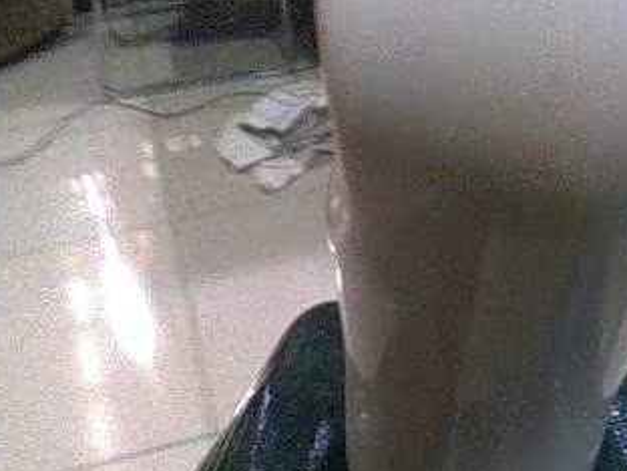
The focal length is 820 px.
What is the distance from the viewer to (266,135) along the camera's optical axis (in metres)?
1.52

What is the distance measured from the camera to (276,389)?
69 mm

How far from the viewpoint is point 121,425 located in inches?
40.94

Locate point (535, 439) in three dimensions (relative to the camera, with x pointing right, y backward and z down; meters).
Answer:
(0.015, -0.055, 0.014)

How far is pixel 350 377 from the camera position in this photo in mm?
58

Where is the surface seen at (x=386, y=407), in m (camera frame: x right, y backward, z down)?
(0.005, -0.056, 0.012)

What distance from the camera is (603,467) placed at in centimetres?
6.4

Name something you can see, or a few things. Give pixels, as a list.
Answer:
- pale broom handle (523,206)

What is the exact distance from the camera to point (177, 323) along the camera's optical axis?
1.19m

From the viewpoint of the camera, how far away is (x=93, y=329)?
1202 mm

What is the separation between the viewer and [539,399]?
53 millimetres
